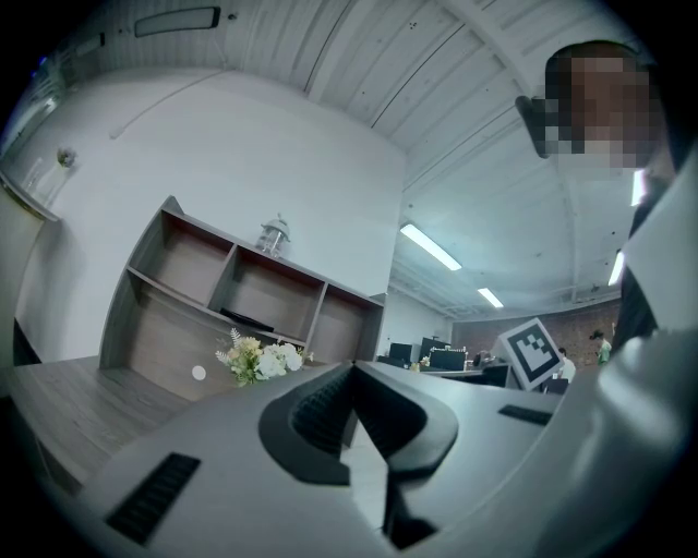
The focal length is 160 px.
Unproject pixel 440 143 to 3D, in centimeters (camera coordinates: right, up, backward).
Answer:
(86.7, 129.6, -117.7)

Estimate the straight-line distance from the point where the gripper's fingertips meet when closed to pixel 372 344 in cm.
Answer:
53.2

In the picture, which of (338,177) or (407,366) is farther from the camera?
(407,366)

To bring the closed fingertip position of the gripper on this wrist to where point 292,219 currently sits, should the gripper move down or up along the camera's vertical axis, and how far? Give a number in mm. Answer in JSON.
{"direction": "up", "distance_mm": 314}

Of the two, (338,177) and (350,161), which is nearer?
(338,177)

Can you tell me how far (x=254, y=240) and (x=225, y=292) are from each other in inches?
8.97

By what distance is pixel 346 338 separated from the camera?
0.67 m

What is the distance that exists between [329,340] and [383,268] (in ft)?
1.48

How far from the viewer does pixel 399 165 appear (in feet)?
4.07

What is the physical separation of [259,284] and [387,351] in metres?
3.77

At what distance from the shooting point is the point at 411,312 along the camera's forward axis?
431.4cm

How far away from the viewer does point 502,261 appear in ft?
7.43

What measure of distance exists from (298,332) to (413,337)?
428.5cm

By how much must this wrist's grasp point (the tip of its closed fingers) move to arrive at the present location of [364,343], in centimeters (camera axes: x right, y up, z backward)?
(5.7, -21.1, -53.1)

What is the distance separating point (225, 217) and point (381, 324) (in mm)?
744

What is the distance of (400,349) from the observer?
304.5 centimetres

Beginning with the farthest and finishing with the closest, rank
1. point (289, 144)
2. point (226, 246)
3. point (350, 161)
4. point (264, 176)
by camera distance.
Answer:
point (350, 161) > point (289, 144) > point (264, 176) > point (226, 246)

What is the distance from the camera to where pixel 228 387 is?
42.6 cm

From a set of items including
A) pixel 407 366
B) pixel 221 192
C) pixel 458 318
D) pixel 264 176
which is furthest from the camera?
pixel 458 318

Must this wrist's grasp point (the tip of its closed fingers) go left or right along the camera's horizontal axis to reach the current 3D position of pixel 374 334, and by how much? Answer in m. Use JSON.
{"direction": "right", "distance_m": 0.091}

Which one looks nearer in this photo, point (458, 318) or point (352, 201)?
point (352, 201)

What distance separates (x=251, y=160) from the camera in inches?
24.92

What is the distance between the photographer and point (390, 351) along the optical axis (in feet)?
10.59

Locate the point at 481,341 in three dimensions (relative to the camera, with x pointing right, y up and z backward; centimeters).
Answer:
(382.8, -181.0, -382.1)

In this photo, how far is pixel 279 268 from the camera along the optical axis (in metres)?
0.54

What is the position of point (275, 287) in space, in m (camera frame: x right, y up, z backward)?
(-0.274, -0.030, -0.583)

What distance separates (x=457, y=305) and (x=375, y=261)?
186.11 inches
